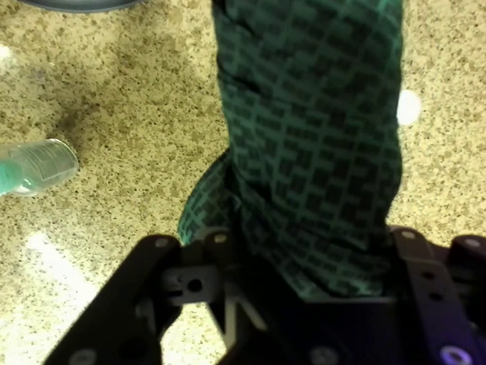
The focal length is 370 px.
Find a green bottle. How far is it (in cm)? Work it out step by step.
Location: (24, 168)
Edge pixels: (16, 144), (23, 195)
Apparent size = √((23 - 16)² + (195 - 144)²) = 51 px
Actual size ≈ 3.6 cm
Distance from the camera = focal length × actual size / apparent size = 370 × 3.6 / 51 = 26.1 cm
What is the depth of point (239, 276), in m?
0.105
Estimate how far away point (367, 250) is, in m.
0.116
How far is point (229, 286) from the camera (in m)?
0.104
